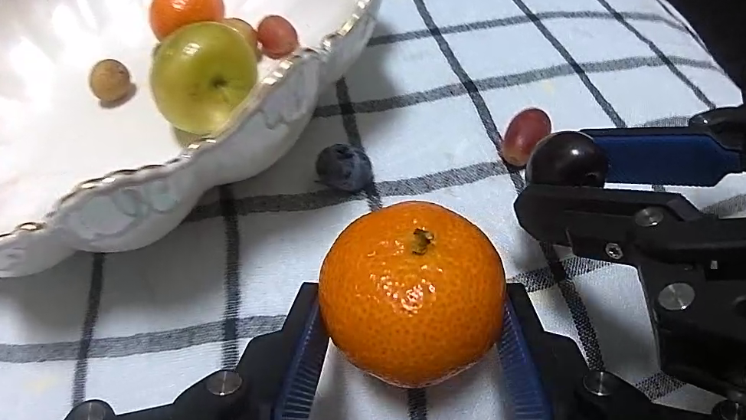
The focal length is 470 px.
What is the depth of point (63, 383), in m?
0.123
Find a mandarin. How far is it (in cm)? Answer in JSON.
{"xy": [410, 281], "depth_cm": 9.8}
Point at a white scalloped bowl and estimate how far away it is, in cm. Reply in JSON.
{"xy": [10, 170], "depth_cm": 17.6}
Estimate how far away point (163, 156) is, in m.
0.187
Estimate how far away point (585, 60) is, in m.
0.241
